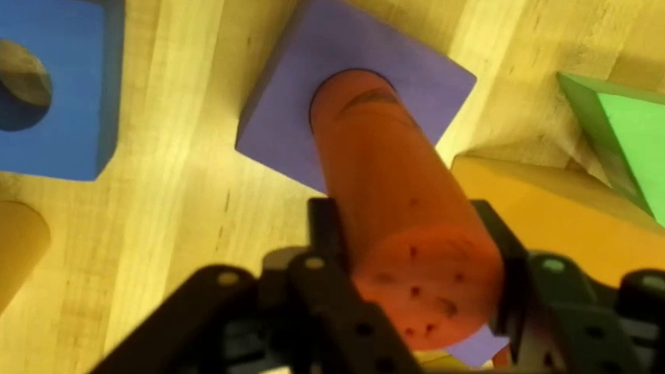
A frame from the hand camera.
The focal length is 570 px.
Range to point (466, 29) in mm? 260
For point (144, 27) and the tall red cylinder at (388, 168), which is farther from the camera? point (144, 27)
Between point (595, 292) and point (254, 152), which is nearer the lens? point (595, 292)
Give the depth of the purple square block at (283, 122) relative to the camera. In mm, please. 230
